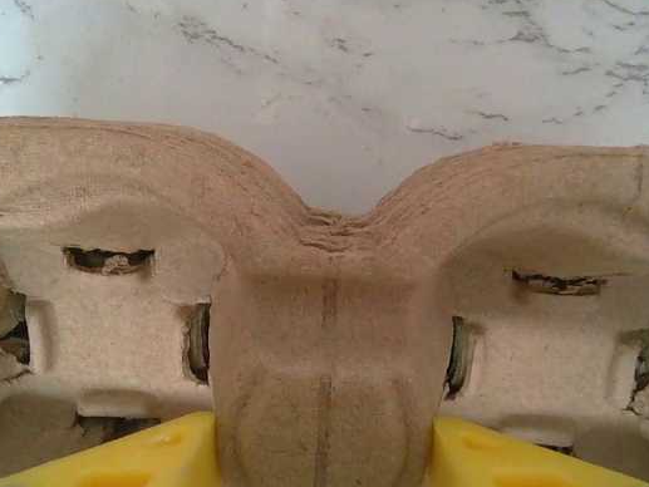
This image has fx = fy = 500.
Depth of the pulp cup carrier at (x=321, y=321) from the viewer (inches)? 3.2 inches
Tell me the distance between the pulp cup carrier at (x=321, y=321) and the point at (x=210, y=72). [inches] 3.9 inches
If you measured straight from the point at (x=5, y=196) to the point at (x=222, y=102) with a ruler, what would you get (inches)? 3.3 inches
What's the depth to the point at (x=379, y=172) (inches)? 6.0 inches
Find the depth of the point at (x=210, y=72). [inches] 5.9 inches
From the camera, how far is the point at (x=281, y=244) (inches)? 3.1 inches
